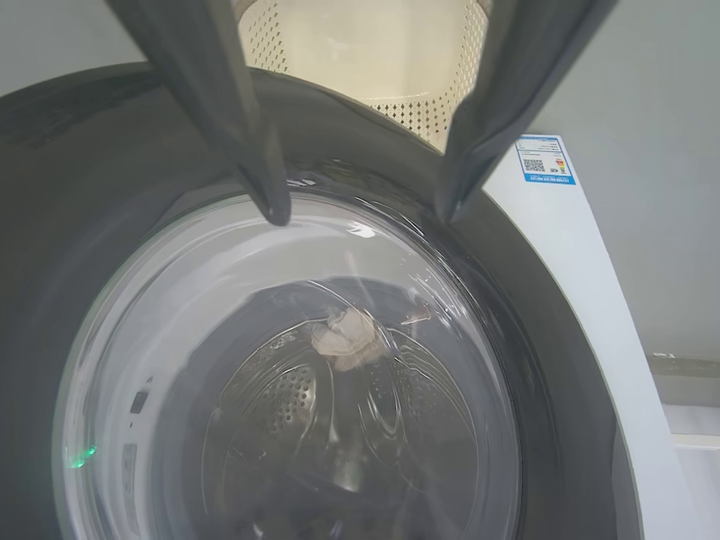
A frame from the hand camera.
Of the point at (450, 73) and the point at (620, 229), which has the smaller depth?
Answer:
The point at (450, 73).
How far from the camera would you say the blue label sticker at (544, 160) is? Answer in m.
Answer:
Around 0.51 m.
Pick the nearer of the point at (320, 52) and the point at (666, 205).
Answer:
The point at (320, 52).
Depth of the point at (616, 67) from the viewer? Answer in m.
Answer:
Around 0.49 m.
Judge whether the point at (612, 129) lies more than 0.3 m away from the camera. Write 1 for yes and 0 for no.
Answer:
1
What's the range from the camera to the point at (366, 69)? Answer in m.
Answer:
Around 0.53 m.
